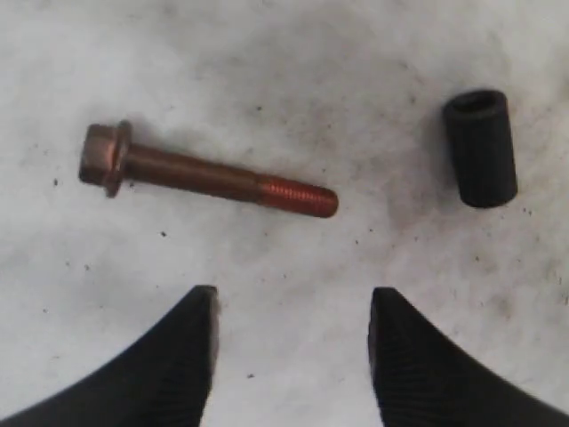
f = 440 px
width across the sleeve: 0.019 metres
